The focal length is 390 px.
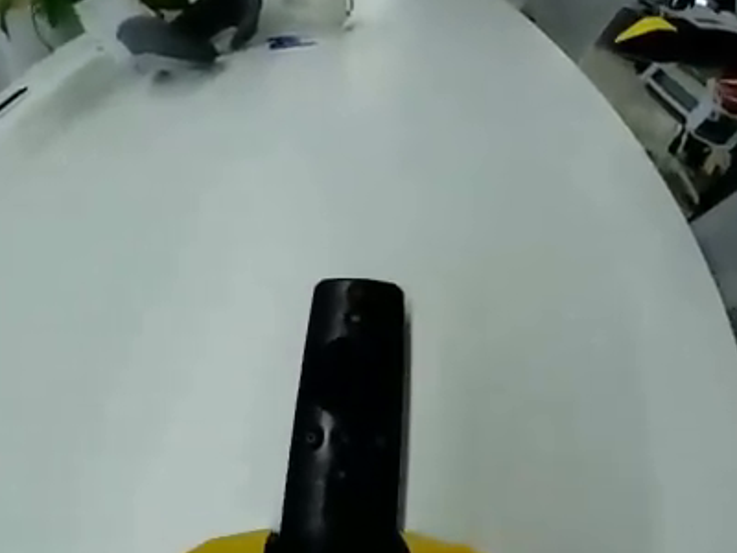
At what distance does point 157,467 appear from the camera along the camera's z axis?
121 millimetres

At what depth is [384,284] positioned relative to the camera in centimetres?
15.0

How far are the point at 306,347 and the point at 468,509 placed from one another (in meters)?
0.084

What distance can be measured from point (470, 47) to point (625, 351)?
408mm

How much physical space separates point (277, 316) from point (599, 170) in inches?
10.34

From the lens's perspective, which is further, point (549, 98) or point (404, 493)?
point (549, 98)

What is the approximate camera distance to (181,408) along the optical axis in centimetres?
13.7

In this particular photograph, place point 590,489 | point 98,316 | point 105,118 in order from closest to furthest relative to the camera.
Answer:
point 590,489 → point 98,316 → point 105,118

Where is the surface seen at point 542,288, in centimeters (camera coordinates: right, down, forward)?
(8.7, 0.3, 18.3)

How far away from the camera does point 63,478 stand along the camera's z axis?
0.111 metres

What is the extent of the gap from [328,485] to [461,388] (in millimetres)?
70

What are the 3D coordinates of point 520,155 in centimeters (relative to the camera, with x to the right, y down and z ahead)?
(10.8, -9.0, 25.7)

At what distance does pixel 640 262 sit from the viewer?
203mm

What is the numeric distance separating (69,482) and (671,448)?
27.7cm

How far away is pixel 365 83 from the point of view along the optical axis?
12.34 inches

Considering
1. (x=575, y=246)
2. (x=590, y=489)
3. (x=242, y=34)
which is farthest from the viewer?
(x=242, y=34)

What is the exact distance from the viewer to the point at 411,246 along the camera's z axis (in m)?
0.194

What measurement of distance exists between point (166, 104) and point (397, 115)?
209 millimetres

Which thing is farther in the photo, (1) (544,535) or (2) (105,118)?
(2) (105,118)

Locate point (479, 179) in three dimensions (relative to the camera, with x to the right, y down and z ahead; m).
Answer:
(0.069, -0.062, 0.233)

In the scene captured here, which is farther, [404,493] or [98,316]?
[98,316]

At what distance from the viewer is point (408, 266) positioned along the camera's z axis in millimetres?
186

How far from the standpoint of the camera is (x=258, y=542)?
3.29 inches
